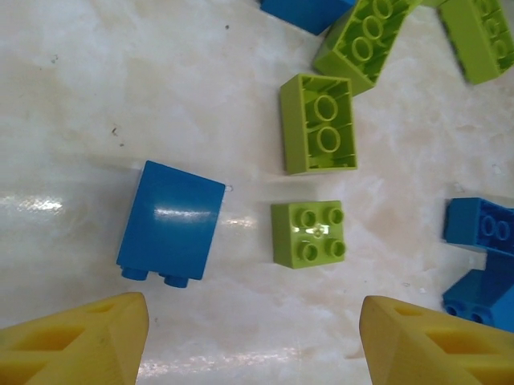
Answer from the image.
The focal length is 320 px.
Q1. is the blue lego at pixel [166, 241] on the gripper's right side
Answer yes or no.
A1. No.

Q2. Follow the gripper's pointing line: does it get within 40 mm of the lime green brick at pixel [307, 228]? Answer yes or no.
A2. Yes.

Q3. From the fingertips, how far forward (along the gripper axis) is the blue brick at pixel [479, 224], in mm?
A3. 109 mm.

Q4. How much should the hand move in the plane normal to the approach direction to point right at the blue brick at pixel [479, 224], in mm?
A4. 149 mm to the right / 36 mm down.

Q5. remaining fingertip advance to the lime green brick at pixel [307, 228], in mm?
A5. 58 mm.

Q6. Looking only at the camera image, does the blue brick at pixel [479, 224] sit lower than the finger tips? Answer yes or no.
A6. No.

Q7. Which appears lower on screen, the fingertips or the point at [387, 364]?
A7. The point at [387, 364].

